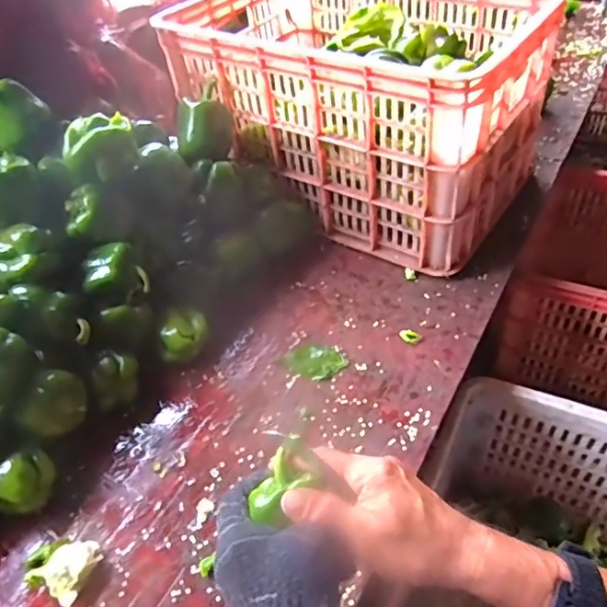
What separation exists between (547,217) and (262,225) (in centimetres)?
63.5

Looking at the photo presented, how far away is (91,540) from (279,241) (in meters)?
0.447

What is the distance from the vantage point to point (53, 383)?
1.925 feet

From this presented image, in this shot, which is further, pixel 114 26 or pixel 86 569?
pixel 114 26

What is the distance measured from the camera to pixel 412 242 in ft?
2.442

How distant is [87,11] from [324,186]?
1.328ft

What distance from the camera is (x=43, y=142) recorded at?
2.200 feet

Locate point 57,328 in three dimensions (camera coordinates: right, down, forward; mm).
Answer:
(-275, 28, 617)

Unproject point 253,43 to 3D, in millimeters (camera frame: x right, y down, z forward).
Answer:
(-63, -331, 691)

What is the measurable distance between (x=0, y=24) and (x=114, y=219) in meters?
0.287

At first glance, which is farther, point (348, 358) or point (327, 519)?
point (348, 358)

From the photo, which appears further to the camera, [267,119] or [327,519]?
[267,119]

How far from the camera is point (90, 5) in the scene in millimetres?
765

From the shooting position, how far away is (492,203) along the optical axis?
77.6 cm

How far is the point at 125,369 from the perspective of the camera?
0.632 meters

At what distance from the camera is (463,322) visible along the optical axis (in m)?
0.690

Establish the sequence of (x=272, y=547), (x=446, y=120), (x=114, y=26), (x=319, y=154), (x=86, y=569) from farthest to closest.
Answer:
1. (x=114, y=26)
2. (x=319, y=154)
3. (x=446, y=120)
4. (x=86, y=569)
5. (x=272, y=547)

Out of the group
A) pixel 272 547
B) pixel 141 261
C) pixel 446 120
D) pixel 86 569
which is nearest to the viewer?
pixel 272 547

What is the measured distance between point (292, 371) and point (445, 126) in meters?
0.337

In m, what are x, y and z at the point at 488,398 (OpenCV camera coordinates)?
(0.250, 0.128, 0.715)

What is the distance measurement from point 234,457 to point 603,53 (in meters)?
1.198

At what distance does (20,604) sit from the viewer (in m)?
0.512

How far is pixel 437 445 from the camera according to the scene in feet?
2.105
